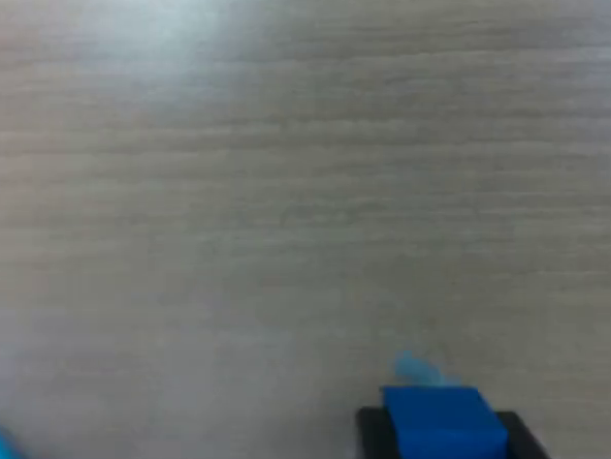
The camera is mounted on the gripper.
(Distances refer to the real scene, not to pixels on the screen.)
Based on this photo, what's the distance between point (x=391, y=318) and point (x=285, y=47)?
0.081 m
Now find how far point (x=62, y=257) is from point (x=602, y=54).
0.157 m
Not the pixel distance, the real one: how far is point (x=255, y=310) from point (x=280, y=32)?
0.077 m
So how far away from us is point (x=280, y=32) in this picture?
0.168 m
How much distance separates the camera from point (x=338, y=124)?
0.171 m
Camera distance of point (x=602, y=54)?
0.165 m
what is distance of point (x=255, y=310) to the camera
0.182 m
